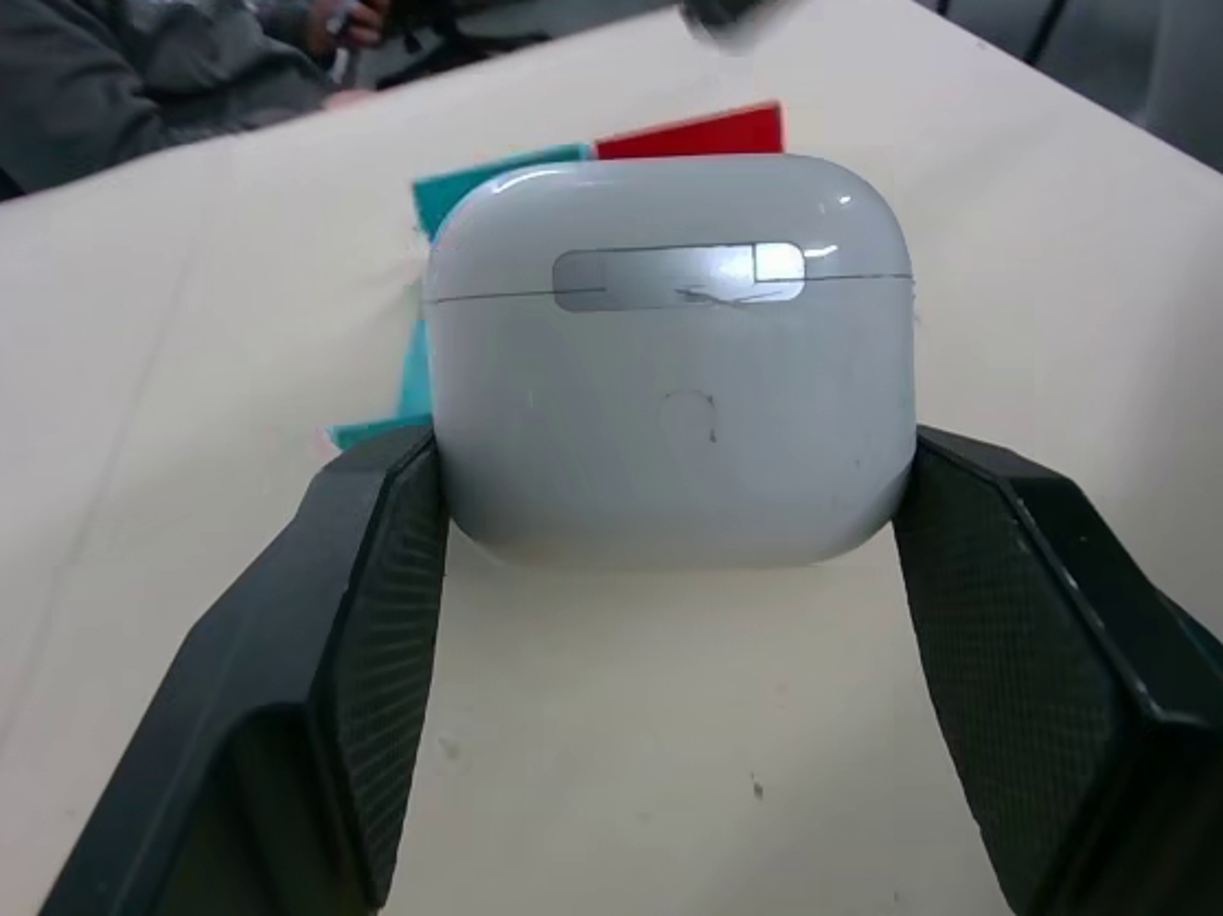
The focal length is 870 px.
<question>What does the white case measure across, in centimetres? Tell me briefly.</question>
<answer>5.2 centimetres wide.</answer>
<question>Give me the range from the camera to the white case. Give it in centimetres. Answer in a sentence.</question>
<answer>That's 8.8 centimetres.</answer>
